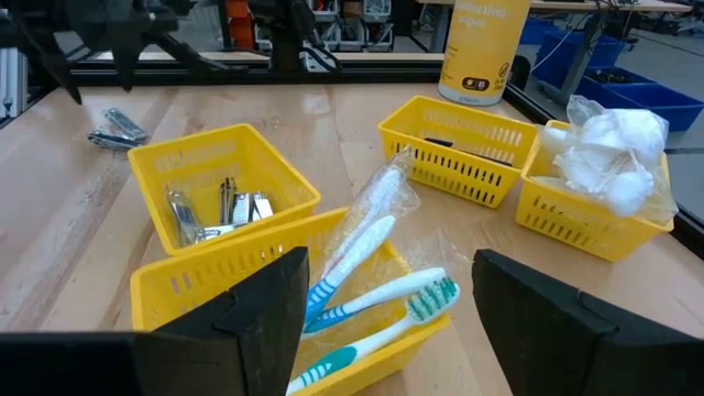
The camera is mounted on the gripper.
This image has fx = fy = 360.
depth gap point 22,213 vs point 575,381 - 0.263 metres
viewer distance to point 482,209 - 0.366 metres
camera-to-point 435,86 distance - 0.647 metres
estimated depth of point 131,112 - 0.500 metres
